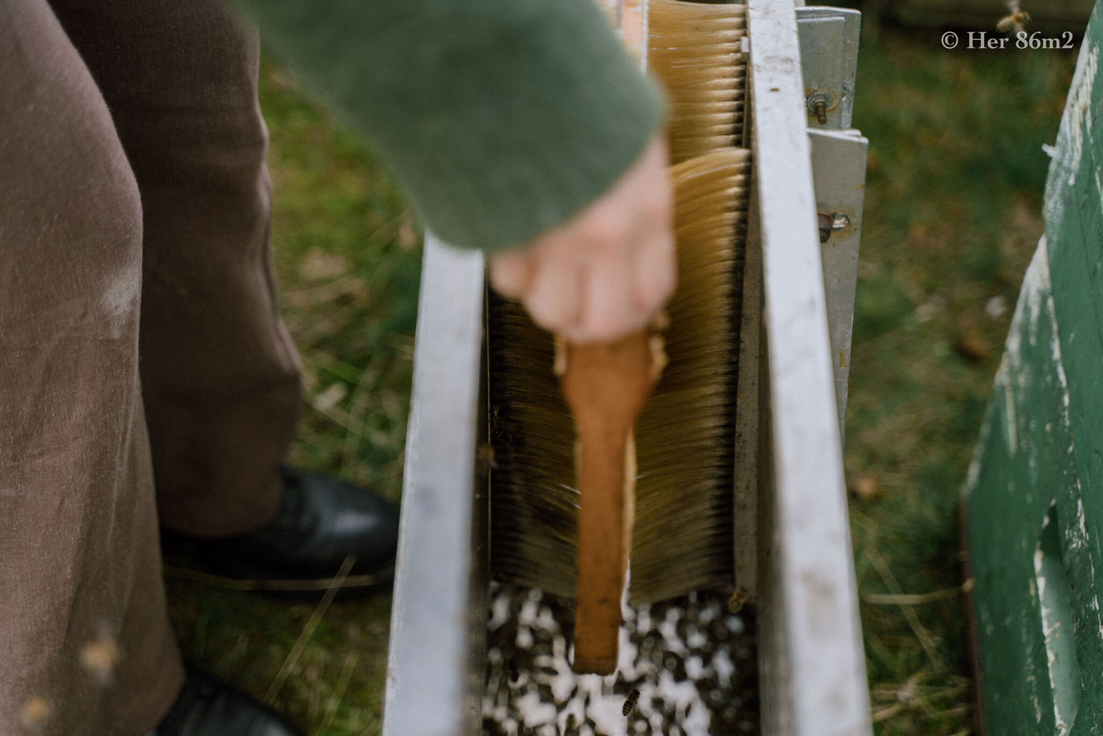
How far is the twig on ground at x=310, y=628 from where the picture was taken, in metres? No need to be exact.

around 1.21 metres

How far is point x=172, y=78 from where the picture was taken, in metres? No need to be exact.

around 0.87 metres

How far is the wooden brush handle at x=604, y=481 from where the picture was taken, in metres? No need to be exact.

around 0.72 metres

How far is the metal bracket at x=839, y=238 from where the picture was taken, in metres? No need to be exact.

around 0.82 metres

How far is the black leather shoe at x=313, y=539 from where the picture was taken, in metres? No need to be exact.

around 1.22 metres

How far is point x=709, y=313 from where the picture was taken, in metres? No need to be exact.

around 0.85 metres

